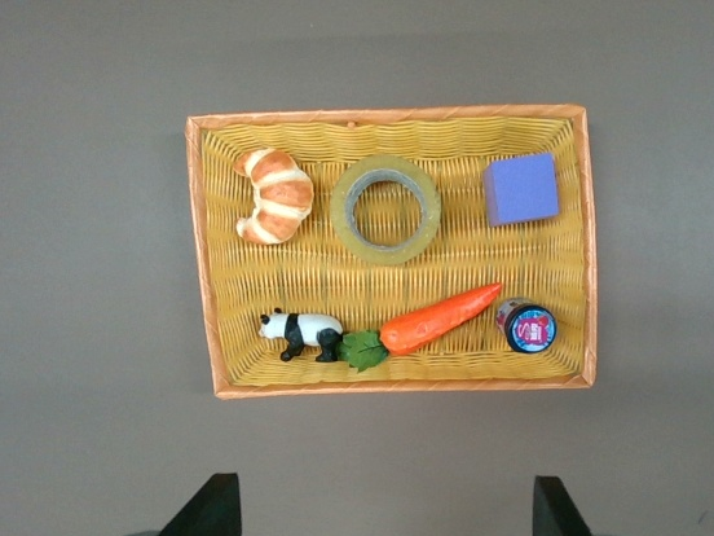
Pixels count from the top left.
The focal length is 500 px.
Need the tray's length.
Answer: 394 mm
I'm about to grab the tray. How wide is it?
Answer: 278 mm
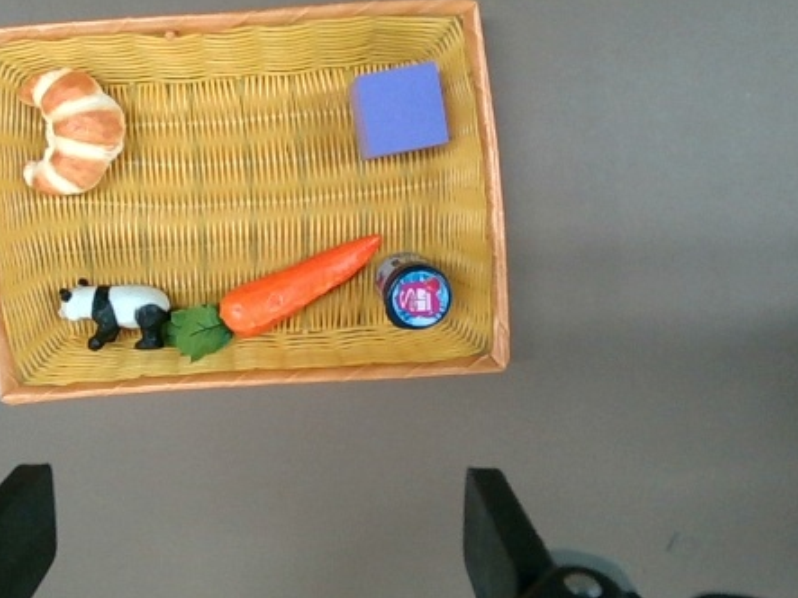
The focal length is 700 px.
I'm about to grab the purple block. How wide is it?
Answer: 65 mm
